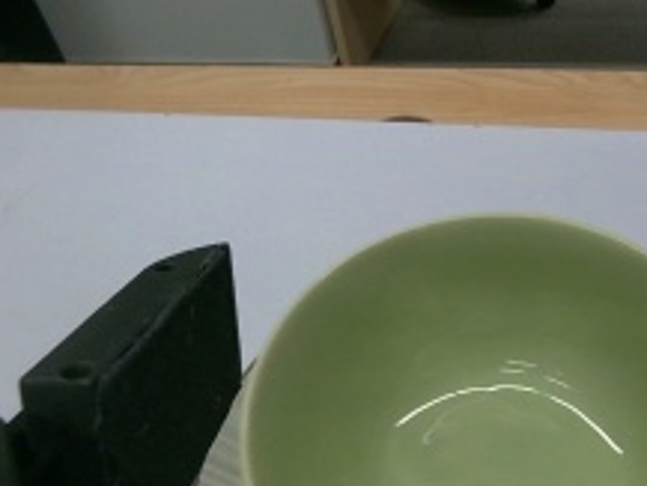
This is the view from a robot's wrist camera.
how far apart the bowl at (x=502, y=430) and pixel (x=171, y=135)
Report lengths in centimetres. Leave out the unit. 28.5
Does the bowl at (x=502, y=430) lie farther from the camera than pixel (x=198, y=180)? No.
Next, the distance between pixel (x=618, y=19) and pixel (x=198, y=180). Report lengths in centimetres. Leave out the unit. 151.3
